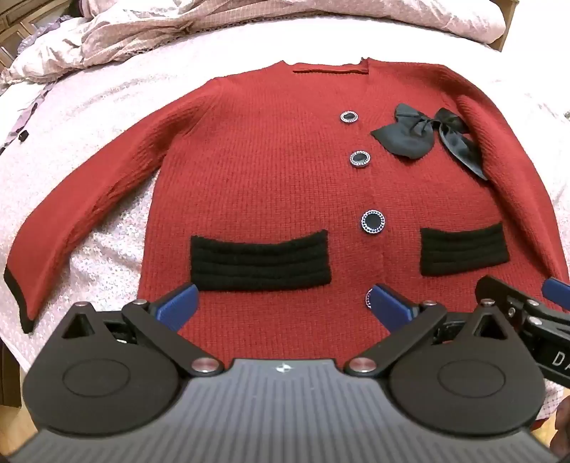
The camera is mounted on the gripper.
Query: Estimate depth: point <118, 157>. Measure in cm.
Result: I'd say 25.2 centimetres.
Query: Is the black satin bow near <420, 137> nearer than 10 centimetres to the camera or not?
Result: nope
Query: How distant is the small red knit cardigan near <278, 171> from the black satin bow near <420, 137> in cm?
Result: Straight line: 17.8 centimetres.
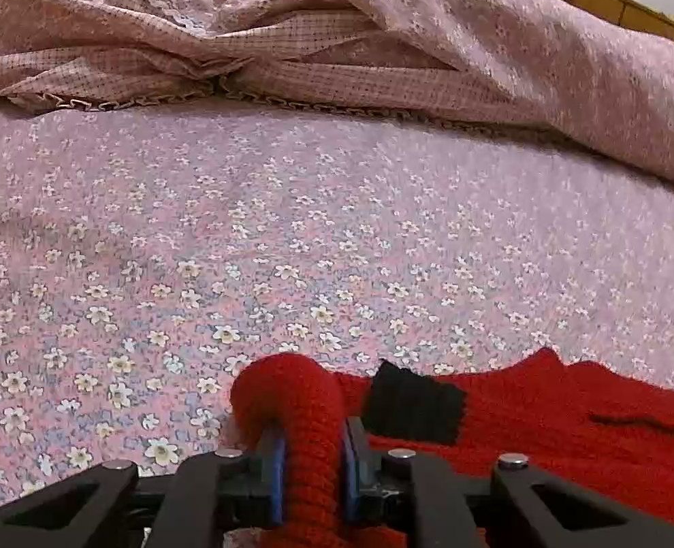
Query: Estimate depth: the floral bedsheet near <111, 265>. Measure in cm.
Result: I'd say 24.5 centimetres.
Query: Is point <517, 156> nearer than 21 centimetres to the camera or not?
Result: nope
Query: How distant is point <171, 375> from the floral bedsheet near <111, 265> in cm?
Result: Straight line: 8.3 centimetres.
